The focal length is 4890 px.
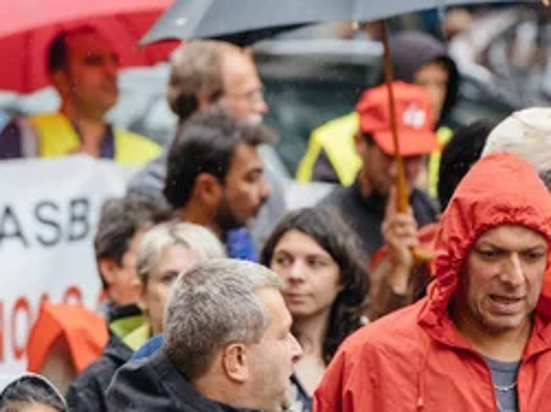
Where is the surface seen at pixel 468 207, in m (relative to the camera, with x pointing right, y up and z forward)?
(0.46, 0.00, 11.60)

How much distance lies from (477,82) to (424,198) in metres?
8.41

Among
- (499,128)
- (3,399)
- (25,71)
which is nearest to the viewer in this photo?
(3,399)

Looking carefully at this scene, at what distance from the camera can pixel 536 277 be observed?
1157cm

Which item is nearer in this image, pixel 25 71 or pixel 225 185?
pixel 225 185

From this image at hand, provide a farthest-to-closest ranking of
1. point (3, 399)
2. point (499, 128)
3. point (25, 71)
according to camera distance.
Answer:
point (25, 71) → point (499, 128) → point (3, 399)

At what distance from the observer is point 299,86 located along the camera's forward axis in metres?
25.3

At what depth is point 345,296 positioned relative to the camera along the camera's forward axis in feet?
45.7

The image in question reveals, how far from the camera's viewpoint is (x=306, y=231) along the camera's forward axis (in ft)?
45.3

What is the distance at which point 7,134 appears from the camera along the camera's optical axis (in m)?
20.6

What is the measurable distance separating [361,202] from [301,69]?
27.0ft

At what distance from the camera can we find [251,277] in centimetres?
1084

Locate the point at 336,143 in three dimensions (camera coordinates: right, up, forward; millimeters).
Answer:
(259, 264, 20623)

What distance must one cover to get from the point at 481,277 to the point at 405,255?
3923 millimetres

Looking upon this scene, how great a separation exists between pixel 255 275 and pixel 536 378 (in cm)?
99

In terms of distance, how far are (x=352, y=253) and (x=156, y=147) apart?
6.79 metres

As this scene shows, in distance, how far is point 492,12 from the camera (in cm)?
3150

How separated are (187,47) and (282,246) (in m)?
4.48

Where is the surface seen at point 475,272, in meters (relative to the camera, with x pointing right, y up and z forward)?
(0.47, -0.16, 11.60)

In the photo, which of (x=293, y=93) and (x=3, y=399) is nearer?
(x=3, y=399)

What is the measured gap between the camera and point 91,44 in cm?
2003

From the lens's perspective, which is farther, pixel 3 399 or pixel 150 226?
pixel 150 226

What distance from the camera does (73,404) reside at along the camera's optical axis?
41.8ft
